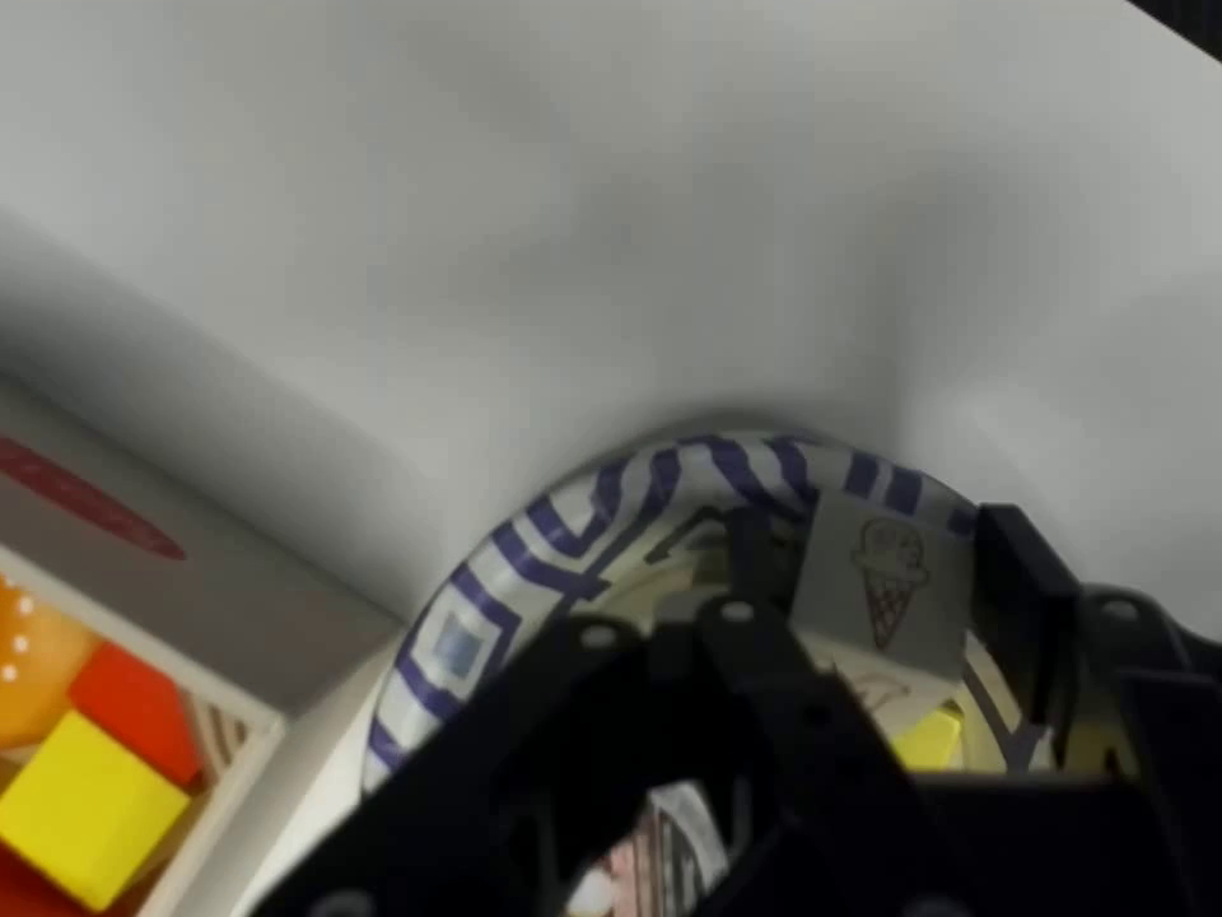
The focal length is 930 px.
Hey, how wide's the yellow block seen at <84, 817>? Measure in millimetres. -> I'd say 28 millimetres.
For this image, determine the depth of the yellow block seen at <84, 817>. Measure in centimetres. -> Approximately 17.7 centimetres.
